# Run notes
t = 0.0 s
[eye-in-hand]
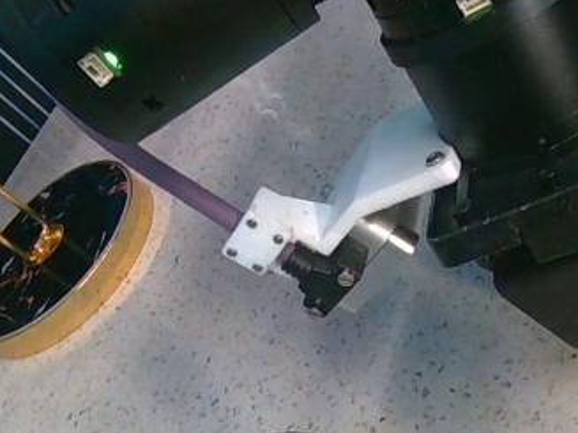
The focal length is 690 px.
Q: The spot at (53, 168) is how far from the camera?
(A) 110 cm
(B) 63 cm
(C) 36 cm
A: (B)
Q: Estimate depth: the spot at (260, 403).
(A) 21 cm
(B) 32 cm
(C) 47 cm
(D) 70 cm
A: (B)
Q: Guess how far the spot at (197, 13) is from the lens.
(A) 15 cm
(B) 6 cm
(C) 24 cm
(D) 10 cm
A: (A)
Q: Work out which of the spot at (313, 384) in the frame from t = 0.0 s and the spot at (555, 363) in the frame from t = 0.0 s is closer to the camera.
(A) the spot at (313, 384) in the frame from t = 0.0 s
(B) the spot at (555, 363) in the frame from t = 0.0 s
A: (B)
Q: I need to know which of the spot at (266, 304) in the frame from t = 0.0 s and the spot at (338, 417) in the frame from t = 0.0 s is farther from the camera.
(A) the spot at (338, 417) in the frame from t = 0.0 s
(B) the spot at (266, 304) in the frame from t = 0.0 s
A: (B)
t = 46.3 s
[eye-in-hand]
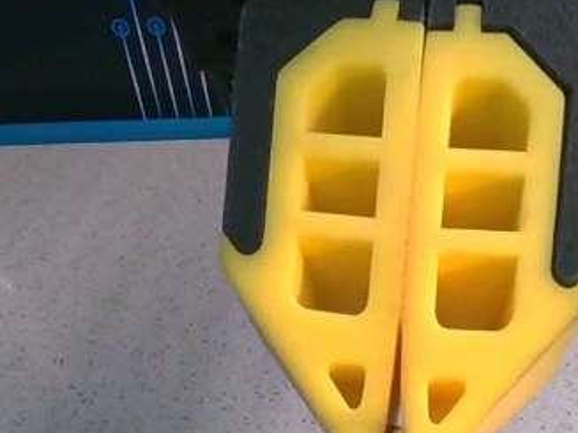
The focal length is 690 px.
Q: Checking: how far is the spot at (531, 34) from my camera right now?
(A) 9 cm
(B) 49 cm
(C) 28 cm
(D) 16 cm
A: (A)
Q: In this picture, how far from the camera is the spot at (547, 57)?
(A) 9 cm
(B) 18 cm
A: (A)
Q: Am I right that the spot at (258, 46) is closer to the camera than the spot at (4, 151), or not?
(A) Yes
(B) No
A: (A)
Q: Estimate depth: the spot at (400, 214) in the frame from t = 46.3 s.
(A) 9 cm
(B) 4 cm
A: (A)
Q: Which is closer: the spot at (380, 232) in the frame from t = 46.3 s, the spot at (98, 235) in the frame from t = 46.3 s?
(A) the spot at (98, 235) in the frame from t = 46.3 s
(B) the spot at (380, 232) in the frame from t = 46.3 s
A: (B)
